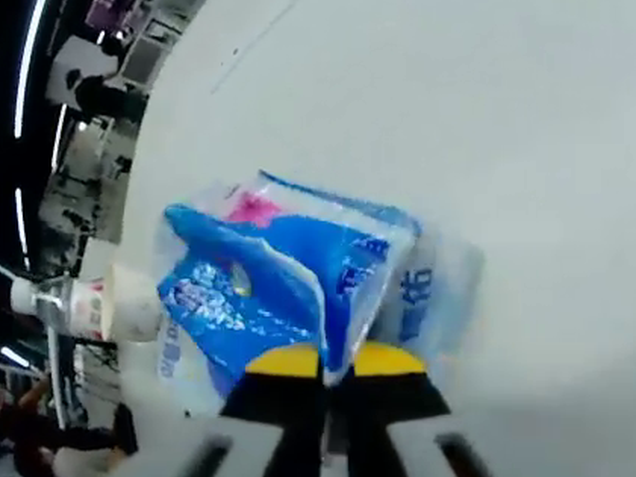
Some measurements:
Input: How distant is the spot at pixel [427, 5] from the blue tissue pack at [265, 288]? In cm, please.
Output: 18.2 centimetres
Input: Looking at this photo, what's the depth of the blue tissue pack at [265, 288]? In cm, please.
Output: 14.0 centimetres
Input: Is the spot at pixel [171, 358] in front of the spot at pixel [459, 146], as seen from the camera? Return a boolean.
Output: False
